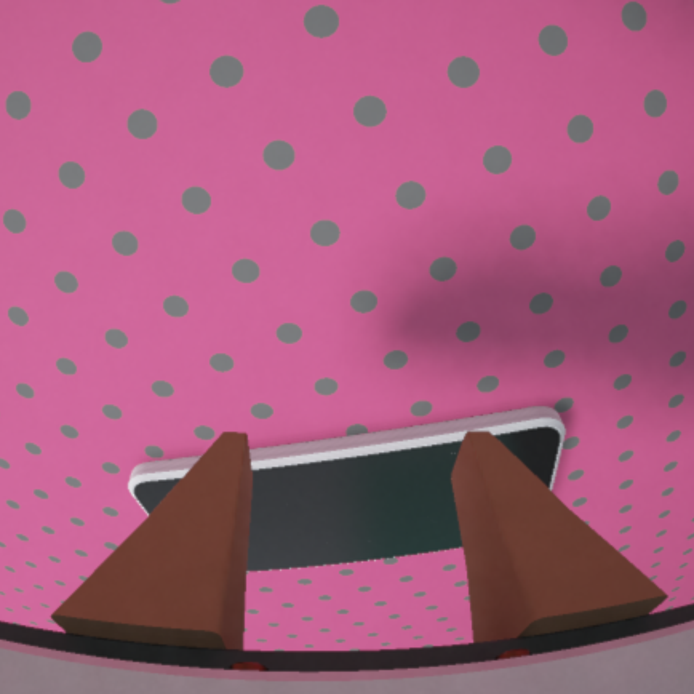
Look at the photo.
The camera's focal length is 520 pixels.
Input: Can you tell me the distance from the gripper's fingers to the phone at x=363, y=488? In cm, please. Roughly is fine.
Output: roughly 6 cm
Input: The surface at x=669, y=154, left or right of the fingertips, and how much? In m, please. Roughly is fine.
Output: 0.07 m right
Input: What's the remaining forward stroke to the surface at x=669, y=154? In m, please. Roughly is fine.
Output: roughly 0.04 m
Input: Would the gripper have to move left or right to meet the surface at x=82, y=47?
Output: left
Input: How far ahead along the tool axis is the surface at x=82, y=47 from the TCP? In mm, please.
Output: roughly 41 mm
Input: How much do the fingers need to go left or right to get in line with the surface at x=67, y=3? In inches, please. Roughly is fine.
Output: 2 in left
